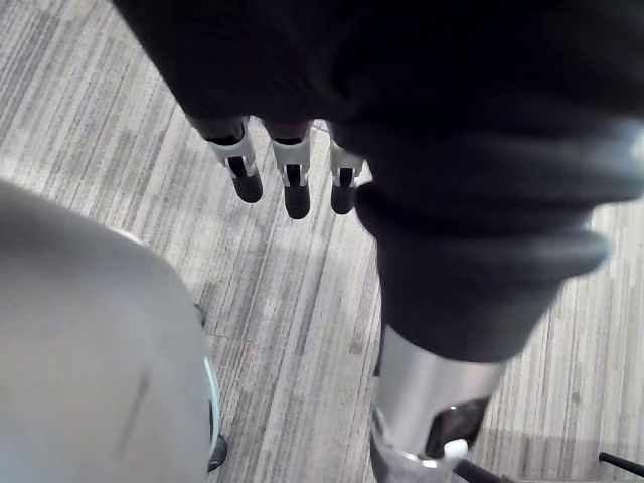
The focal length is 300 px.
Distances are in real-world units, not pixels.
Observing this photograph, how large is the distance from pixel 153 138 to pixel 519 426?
0.968 metres

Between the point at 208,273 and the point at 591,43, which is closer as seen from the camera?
the point at 591,43

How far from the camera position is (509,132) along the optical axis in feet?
0.147

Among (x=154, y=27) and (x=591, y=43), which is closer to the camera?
(x=591, y=43)

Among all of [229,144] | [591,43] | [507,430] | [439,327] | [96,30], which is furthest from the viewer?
[507,430]

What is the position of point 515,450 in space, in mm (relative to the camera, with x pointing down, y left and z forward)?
(462, -429, 705)

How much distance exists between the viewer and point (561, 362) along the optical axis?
76.8 centimetres

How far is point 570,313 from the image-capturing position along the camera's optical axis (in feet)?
2.565

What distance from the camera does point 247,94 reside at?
0.078m

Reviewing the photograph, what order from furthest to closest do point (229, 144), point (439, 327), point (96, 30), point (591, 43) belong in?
point (96, 30)
point (229, 144)
point (439, 327)
point (591, 43)

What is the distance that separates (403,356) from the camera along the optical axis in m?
0.075

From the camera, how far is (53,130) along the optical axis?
0.472m

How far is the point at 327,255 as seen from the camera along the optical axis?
57.4 centimetres

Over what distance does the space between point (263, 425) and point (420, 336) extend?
0.545 m

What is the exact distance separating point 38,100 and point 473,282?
2.222ft

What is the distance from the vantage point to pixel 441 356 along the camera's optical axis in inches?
2.65

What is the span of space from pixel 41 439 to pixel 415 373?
0.597ft

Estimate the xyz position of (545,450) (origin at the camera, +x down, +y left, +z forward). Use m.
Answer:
(0.485, -0.524, 0.739)

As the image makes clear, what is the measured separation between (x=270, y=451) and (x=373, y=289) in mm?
335

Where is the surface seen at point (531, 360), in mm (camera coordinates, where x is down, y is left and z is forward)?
(263, -482, 731)

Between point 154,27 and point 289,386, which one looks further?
point 289,386

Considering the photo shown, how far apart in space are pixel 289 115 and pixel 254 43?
21 mm

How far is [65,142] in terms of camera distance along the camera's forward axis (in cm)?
47.6
